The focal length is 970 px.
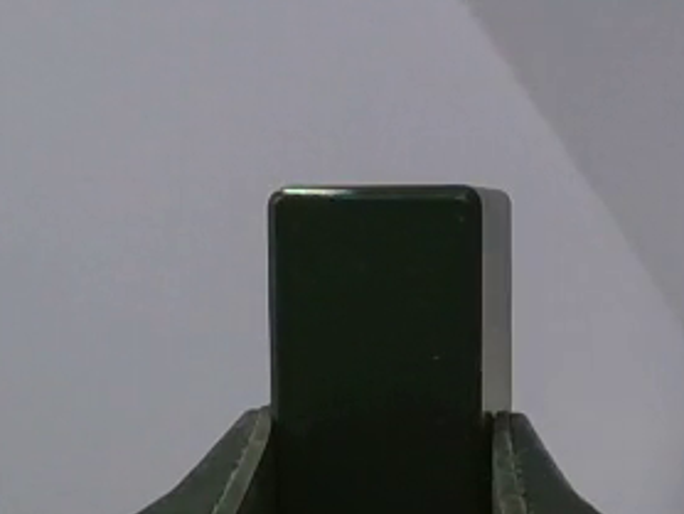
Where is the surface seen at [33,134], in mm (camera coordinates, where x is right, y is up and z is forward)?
(-130, 52, 426)

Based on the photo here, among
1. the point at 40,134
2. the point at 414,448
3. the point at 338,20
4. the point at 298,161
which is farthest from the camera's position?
the point at 338,20

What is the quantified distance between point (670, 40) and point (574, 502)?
596mm

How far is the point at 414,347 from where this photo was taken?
13.1 centimetres

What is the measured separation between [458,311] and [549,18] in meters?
0.577

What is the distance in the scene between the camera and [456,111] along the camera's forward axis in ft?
2.122

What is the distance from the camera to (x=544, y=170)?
2.316 ft

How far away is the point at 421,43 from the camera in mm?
639

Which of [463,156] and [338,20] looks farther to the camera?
[463,156]

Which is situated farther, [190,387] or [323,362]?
[190,387]

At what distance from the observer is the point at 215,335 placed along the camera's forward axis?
1.527 feet

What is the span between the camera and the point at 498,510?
0.115 meters

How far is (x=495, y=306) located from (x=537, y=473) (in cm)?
3.4

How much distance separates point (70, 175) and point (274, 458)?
33.0 centimetres

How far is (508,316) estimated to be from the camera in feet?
0.496

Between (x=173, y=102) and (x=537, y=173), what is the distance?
1.020ft

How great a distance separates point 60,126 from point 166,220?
63mm

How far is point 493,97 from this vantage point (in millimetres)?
682

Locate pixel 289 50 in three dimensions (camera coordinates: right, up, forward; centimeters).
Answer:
(-2.8, 11.5, 55.0)

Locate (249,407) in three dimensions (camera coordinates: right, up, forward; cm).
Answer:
(-4.4, -7.3, 46.8)

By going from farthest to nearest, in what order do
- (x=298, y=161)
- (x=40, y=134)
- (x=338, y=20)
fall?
(x=338, y=20) → (x=298, y=161) → (x=40, y=134)

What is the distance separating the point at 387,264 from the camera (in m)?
0.131

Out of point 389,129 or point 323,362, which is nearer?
point 323,362
